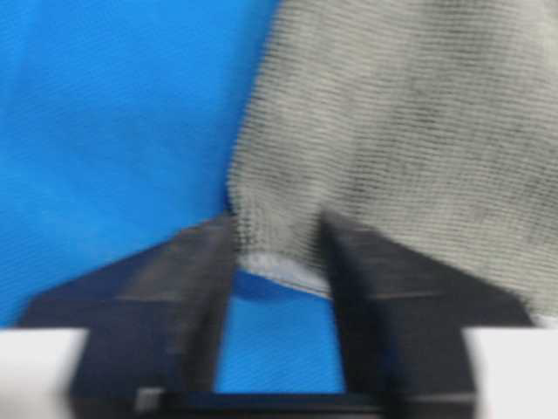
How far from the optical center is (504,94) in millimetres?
164

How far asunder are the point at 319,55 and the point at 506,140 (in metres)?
0.064

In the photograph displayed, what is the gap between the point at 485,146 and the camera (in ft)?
0.547

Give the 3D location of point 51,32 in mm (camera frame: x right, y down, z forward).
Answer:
(-58, -46, 147)

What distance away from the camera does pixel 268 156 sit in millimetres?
165

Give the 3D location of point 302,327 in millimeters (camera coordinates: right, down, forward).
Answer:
(9, 35, 157)

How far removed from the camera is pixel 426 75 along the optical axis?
166 millimetres

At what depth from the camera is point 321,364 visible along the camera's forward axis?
0.159 meters

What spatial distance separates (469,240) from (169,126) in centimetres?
9.6

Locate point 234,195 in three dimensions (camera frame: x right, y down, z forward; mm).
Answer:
(-10, -3, 166)

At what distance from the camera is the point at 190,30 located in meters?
0.147

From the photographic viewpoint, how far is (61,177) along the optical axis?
0.153 meters

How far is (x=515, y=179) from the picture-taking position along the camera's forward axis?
16.8cm

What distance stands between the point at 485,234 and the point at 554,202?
0.023 meters

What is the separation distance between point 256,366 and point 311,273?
31 mm

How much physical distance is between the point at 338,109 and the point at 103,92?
0.222 ft

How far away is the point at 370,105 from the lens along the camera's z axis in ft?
0.548

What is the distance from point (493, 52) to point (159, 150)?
0.092m
